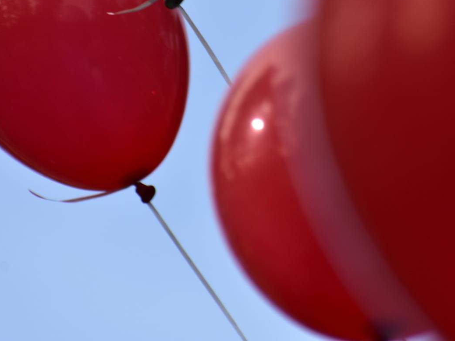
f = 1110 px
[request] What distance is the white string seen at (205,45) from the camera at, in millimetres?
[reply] ~1084 mm.
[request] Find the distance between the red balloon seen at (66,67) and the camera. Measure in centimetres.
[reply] ~117 cm.
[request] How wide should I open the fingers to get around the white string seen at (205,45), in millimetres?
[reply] ~5 mm.
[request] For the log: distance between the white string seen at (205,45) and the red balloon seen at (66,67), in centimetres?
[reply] ~18 cm.
